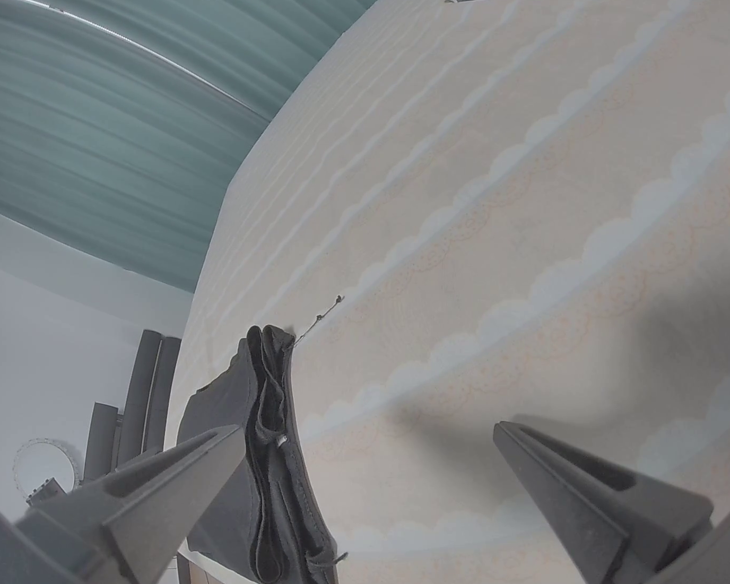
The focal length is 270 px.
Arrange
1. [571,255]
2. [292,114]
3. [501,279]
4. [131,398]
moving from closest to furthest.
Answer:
[571,255] < [501,279] < [292,114] < [131,398]

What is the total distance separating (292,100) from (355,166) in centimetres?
90.4

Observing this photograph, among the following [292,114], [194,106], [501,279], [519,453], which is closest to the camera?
[519,453]

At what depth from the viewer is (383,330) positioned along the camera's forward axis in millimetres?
162

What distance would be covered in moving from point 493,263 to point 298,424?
170mm

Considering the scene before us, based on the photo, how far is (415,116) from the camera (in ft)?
0.722

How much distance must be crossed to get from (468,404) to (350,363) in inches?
3.25

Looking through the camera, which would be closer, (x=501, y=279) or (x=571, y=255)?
(x=571, y=255)

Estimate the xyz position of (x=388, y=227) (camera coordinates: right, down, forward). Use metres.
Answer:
(0.017, -0.046, 0.192)

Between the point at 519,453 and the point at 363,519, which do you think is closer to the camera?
the point at 519,453

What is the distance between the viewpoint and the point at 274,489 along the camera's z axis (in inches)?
6.53

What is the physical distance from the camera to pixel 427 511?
101 millimetres

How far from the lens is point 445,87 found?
20.2cm

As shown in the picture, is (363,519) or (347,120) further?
(347,120)

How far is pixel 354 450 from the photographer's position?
0.144m

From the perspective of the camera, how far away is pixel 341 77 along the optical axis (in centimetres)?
48.1

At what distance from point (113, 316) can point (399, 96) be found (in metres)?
2.354

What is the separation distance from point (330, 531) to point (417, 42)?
50.5 centimetres

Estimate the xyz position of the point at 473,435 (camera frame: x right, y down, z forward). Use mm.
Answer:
(46, 60, 103)

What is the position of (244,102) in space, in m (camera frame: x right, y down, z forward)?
(-0.651, -1.026, 1.235)

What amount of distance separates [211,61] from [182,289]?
180.5 centimetres

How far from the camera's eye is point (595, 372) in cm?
7.9

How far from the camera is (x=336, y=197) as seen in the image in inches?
10.60
